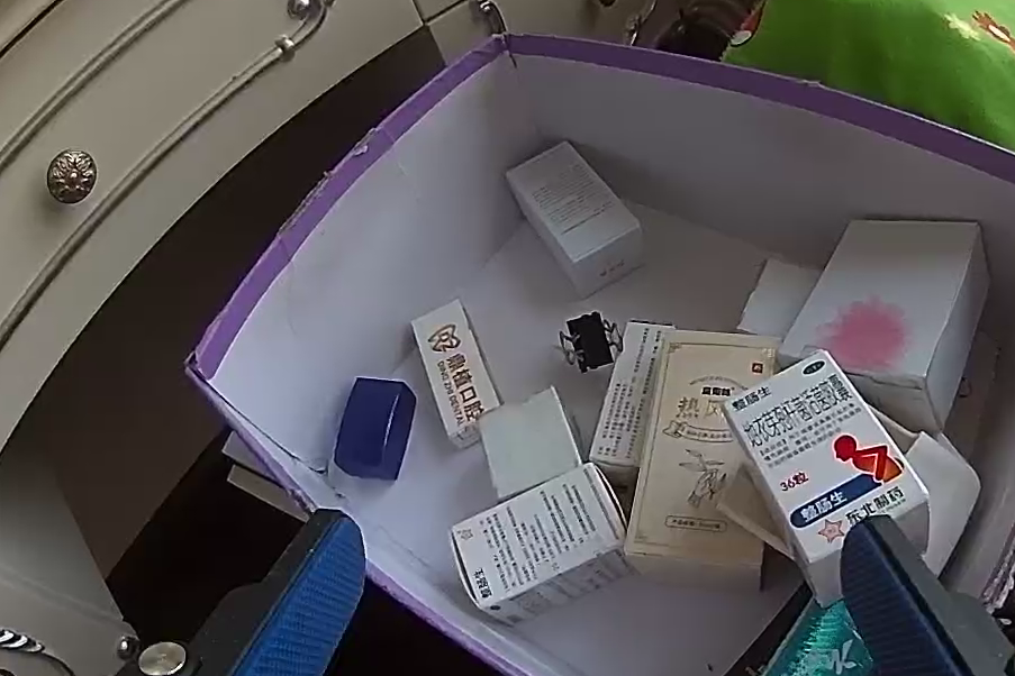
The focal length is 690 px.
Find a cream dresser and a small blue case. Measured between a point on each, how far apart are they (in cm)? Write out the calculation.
Cream dresser: pixel (161, 112), depth ≈ 30.1 cm
Small blue case: pixel (377, 429), depth ≈ 33.0 cm
Offset in the image plane ≈ 20.5 cm
Depth offset = 33.0 − 30.1 = 2.9 cm
Total distance = √(offset in the image plane² + depth offset²) = √(20.5² + 2.9²) = 20.7 cm
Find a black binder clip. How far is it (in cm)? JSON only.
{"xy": [590, 340], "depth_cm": 32.6}
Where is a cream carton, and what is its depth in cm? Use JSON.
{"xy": [703, 450], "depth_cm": 26.0}
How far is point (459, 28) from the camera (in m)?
0.41
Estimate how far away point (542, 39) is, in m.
0.34
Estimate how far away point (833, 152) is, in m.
0.29
